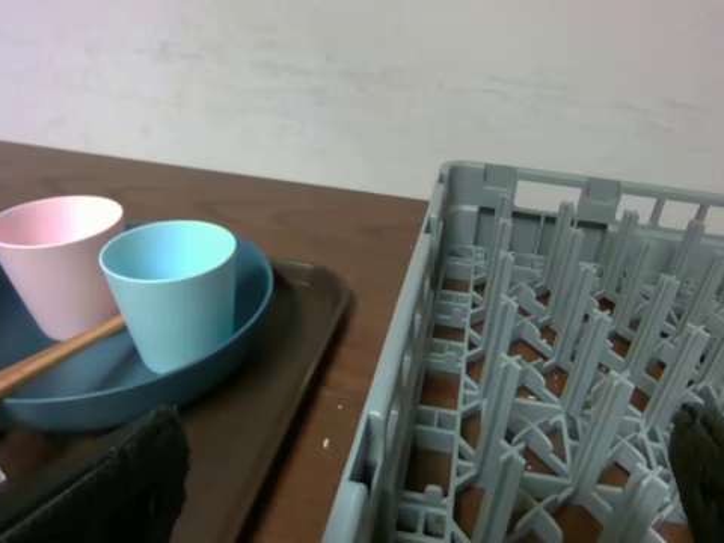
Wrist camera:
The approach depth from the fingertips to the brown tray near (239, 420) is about 0.16 m.
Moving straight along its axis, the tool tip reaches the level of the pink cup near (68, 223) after 0.25 m.
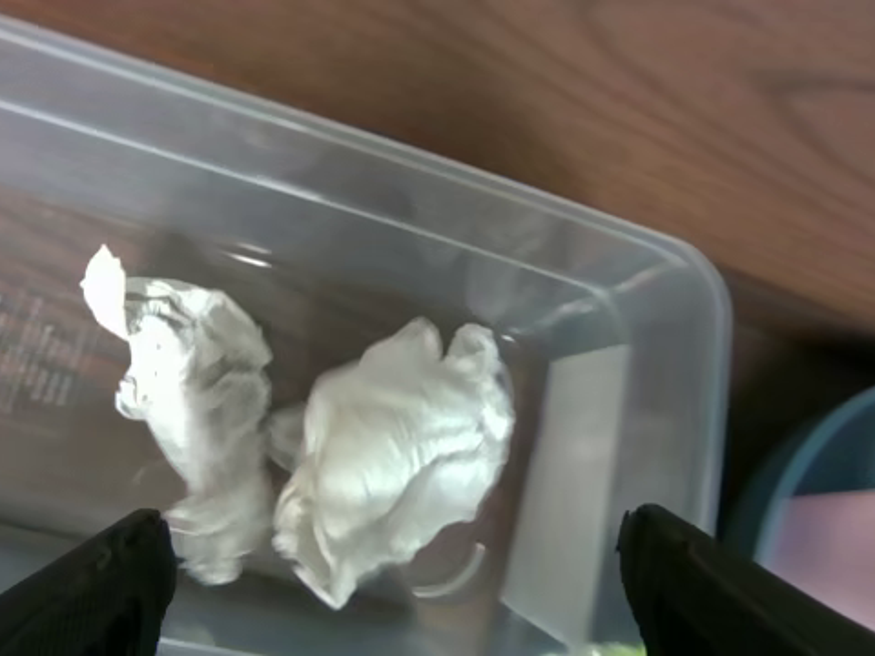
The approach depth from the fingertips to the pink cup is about 0.06 m.
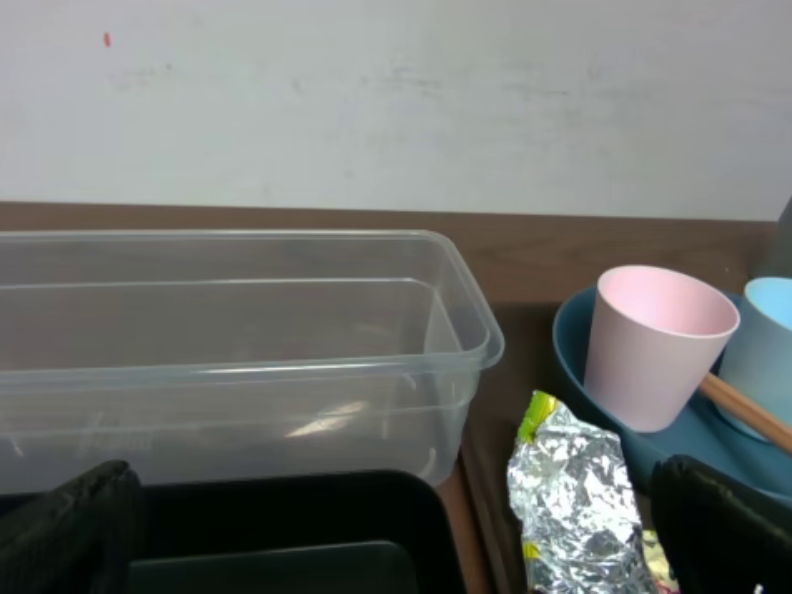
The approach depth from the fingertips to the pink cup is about 0.17 m.
